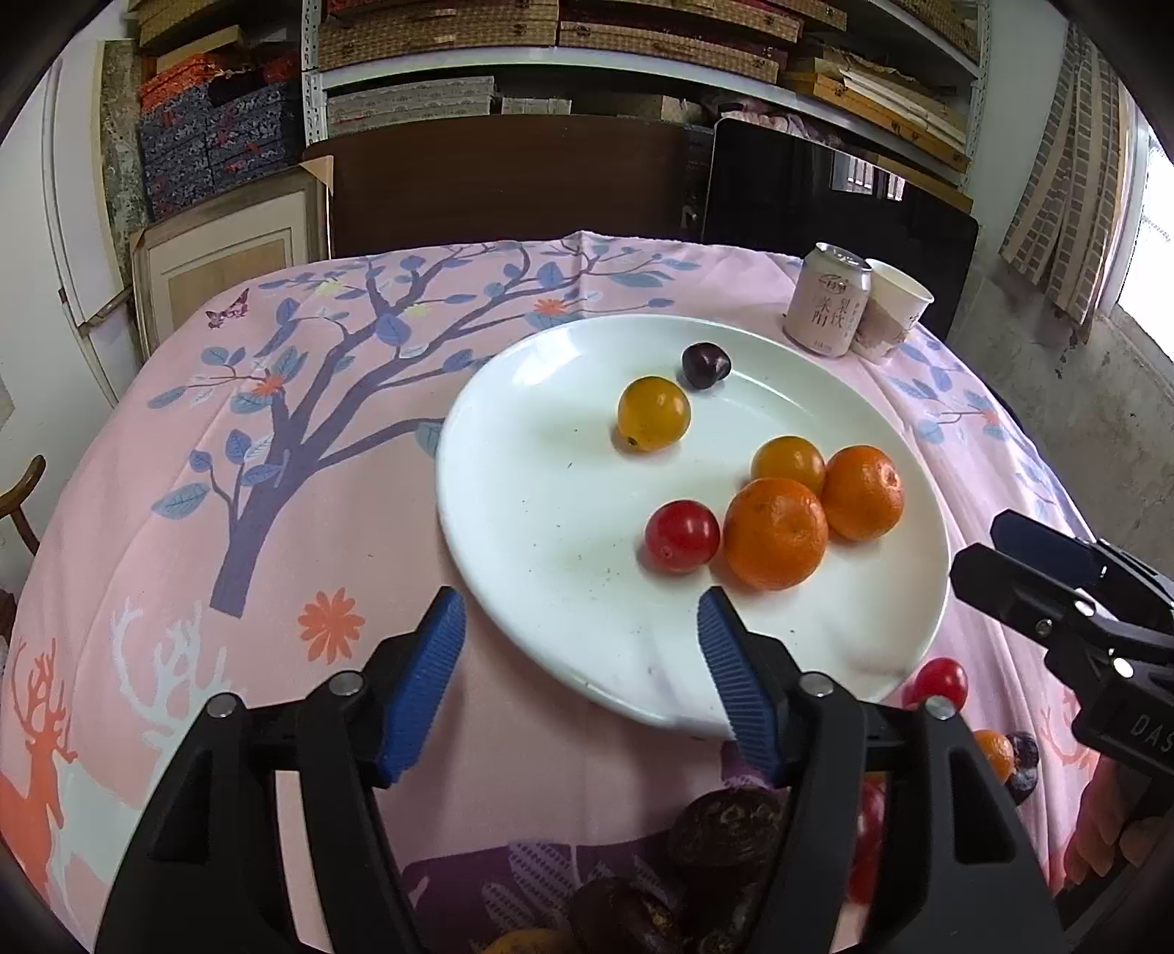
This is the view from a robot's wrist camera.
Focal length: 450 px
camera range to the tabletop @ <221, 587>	16.3 cm.
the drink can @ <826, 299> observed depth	30.9 cm.
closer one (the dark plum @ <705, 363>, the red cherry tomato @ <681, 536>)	The red cherry tomato.
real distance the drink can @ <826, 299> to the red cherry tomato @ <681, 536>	27.6 cm.
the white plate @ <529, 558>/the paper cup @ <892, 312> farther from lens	The paper cup.
